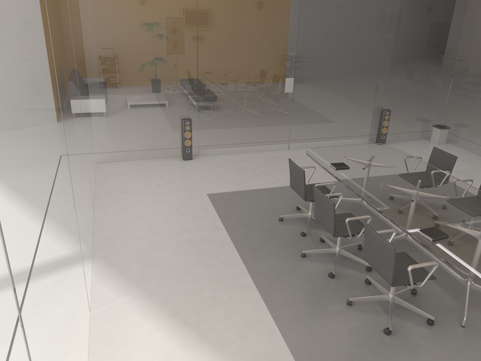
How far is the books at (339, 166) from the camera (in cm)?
499.8
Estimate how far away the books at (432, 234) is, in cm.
356.4
